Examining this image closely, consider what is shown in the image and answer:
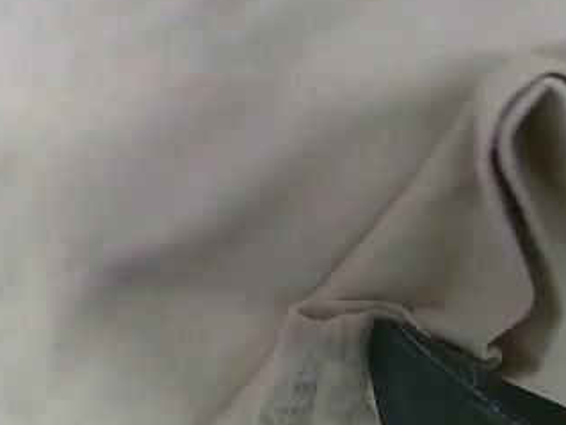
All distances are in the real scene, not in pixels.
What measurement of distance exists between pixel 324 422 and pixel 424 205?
0.06m

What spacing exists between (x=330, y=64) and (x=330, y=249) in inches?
1.54

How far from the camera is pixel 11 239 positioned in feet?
0.56

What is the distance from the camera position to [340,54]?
0.14 meters

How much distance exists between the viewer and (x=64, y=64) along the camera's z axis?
15.4 cm

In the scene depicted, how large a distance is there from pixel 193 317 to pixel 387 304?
1.82 inches

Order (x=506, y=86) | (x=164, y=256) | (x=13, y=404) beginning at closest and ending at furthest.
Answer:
(x=506, y=86) < (x=164, y=256) < (x=13, y=404)

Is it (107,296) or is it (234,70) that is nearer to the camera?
(234,70)

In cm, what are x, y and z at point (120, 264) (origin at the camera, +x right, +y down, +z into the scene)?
(-3.9, 1.2, 16.6)

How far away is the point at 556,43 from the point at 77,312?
121 millimetres

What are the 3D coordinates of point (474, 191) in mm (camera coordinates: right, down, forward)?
(37, -4, 143)

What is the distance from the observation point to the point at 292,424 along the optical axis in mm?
160

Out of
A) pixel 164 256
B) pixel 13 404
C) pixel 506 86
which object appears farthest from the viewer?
pixel 13 404

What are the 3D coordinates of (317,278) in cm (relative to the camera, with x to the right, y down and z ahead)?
(0.7, 1.5, 15.8)

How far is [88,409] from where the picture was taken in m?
0.18

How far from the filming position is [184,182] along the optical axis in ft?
0.52

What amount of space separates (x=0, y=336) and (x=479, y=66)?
13.4 centimetres

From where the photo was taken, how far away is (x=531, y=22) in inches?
5.35

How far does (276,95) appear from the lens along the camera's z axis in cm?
14.8

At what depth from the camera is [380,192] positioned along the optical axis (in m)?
0.15

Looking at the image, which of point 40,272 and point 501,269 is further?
point 40,272

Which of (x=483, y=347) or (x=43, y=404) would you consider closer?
(x=483, y=347)

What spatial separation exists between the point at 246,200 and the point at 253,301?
0.02 metres
